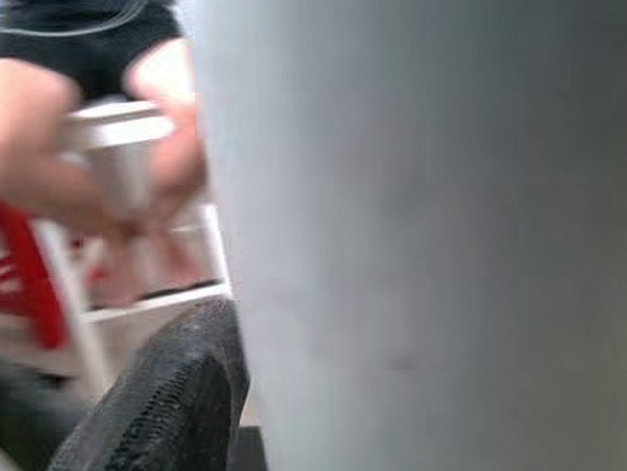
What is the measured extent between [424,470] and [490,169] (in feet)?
0.098

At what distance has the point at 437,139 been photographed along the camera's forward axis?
0.133 feet

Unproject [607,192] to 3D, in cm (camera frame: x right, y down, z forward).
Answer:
(2.1, -0.3, 4.1)

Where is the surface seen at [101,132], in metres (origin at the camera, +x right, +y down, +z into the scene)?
(-0.360, -0.174, 0.999)

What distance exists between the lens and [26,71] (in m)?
0.937

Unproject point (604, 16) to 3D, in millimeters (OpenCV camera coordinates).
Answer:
(19, -14, 37)

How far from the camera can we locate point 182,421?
6.6cm

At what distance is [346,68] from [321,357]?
0.026m

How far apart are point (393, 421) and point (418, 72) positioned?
3.1 cm

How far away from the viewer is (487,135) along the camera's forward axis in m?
0.040

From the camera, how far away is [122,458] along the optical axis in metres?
0.060

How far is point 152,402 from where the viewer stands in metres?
0.066

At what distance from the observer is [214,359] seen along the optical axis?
76 mm

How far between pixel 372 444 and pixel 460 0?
3.9 centimetres

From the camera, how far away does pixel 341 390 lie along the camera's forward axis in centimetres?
5.3

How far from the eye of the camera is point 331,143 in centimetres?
4.3
